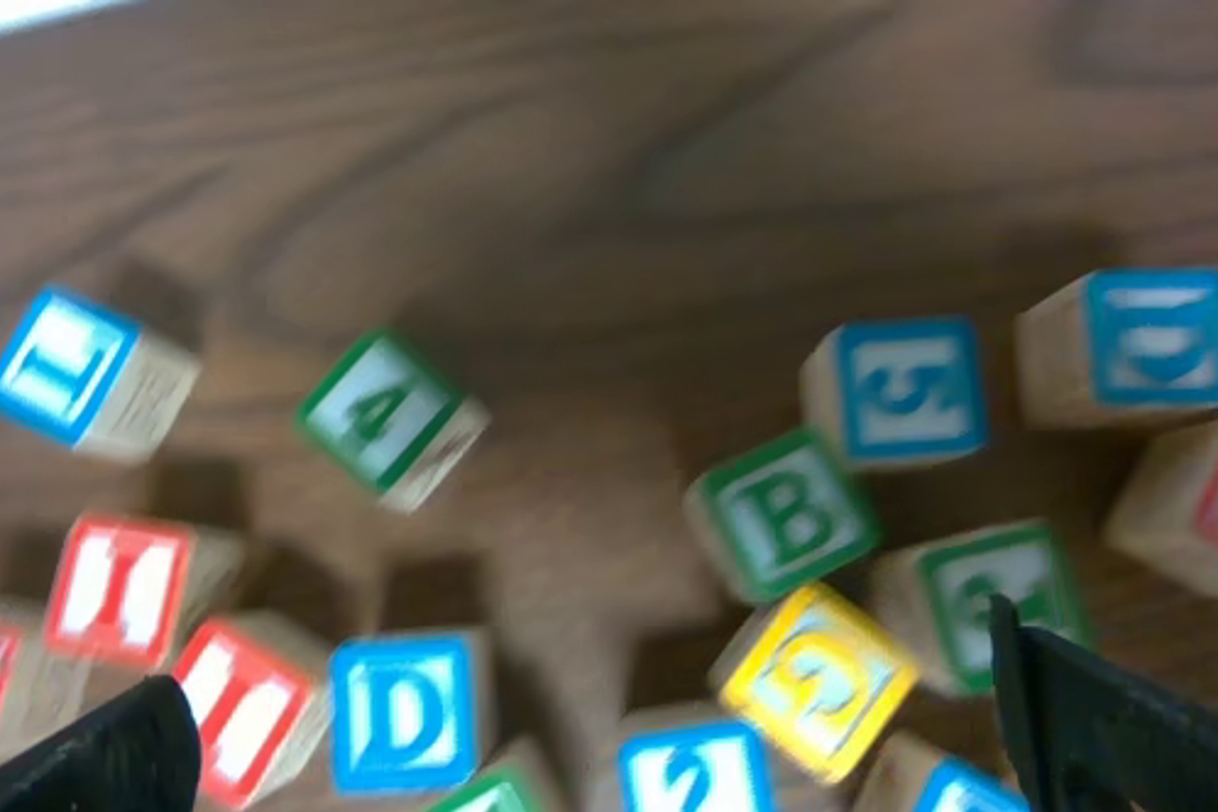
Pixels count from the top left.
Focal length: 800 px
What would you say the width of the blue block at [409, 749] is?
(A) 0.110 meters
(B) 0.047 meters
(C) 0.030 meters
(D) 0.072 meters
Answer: C
